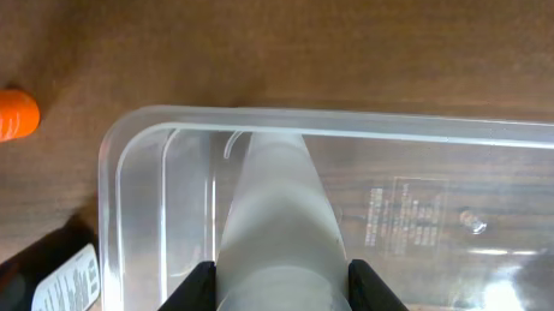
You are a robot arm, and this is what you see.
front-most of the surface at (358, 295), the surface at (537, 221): the surface at (358, 295)
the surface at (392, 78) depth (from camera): 20.3 centimeters
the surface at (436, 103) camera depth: 20.4 centimeters
